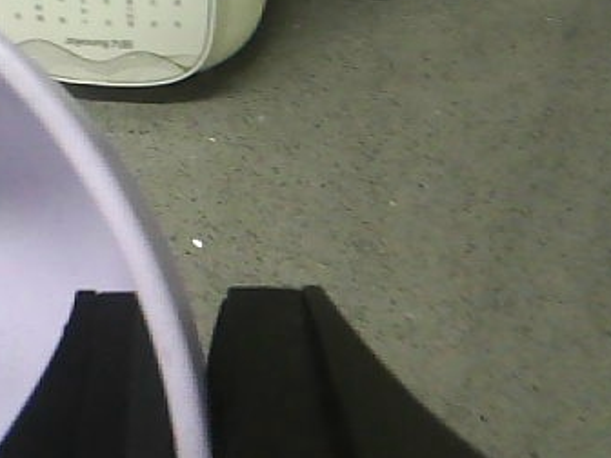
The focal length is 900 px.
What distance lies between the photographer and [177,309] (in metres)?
0.09

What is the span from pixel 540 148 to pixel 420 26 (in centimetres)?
14.8

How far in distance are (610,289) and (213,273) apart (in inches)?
8.49

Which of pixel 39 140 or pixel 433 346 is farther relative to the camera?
pixel 433 346

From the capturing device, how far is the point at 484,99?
2.081 ft

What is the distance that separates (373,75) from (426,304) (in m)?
0.20

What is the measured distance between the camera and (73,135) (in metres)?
0.09

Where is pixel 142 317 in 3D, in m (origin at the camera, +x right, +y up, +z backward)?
(-0.018, -0.010, -0.102)

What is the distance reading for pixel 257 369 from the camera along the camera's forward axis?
99mm

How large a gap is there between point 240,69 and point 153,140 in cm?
9.7

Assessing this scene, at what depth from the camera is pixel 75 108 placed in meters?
0.10

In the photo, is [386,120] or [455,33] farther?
[455,33]

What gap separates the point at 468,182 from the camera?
22.70 inches

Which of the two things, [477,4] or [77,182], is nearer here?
[77,182]

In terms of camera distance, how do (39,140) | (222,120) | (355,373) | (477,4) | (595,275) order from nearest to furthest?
(355,373) → (39,140) → (595,275) → (222,120) → (477,4)

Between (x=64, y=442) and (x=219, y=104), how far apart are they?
21.49 inches

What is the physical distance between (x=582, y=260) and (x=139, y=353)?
0.47 m

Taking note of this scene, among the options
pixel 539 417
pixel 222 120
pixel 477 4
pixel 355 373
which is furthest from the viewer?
pixel 477 4

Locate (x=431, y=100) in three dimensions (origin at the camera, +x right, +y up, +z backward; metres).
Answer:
(0.087, 0.088, -0.630)

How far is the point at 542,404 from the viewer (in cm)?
47.4

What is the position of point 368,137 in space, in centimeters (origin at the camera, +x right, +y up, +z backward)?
(4.2, 6.1, -60.1)

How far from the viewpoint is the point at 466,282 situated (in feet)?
1.72

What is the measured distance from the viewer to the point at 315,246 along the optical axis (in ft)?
1.75
